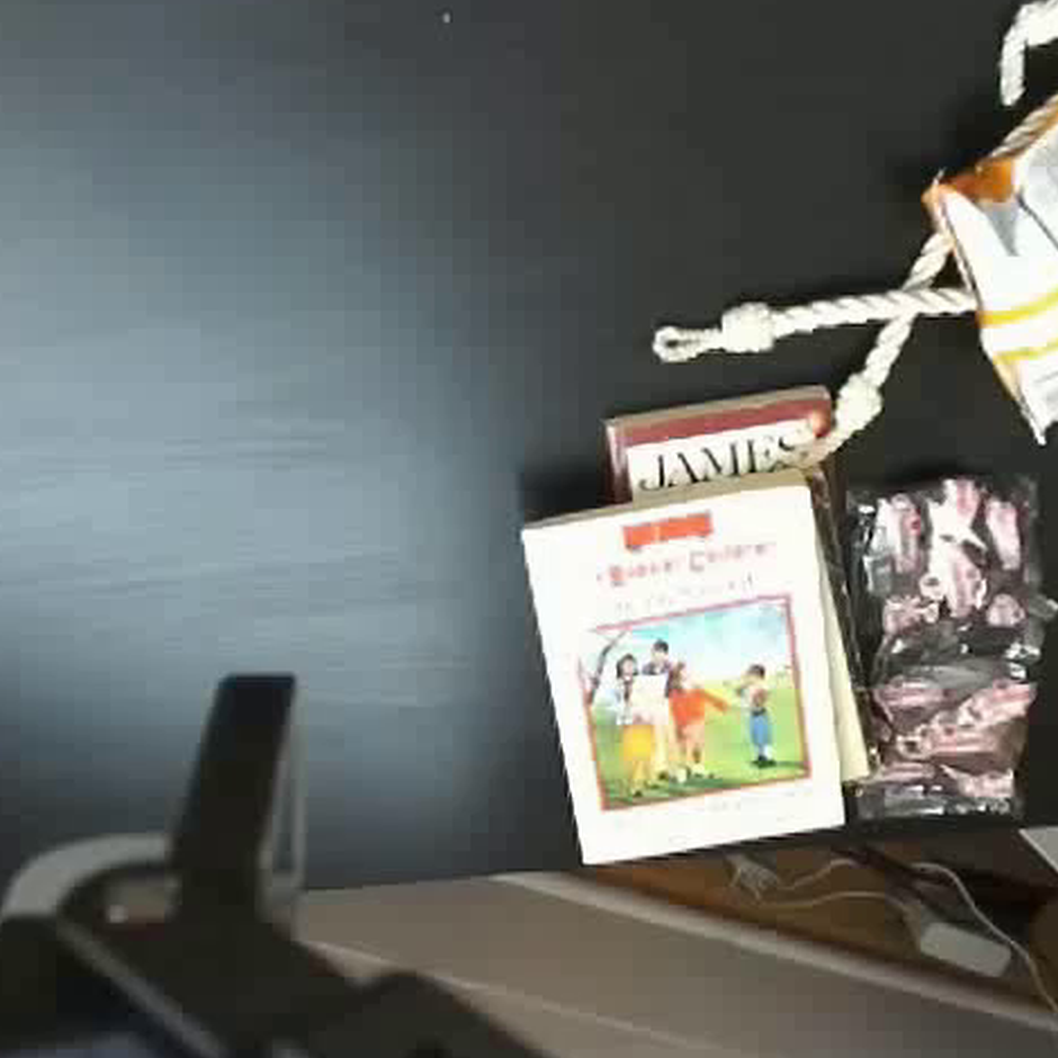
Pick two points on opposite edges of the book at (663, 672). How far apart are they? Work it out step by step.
Physical size ≈ 13.6 cm
Edges: (549, 691), (824, 647)
Size in the image = √((824 − 549)² + (691 − 647)²) = 278 px
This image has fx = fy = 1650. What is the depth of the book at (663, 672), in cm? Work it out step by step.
Depth = focal length × physical size ÷ size in the image = 1650 × 13.6 ÷ 278 = 80.7 cm
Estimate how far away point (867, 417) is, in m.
0.778
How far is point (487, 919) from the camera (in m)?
1.447
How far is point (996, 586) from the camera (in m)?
0.810
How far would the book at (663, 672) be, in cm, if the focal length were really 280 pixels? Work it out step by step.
Depth = focal length × physical size ÷ size in the image = 280 × 13.6 ÷ 278 = 13.7 cm
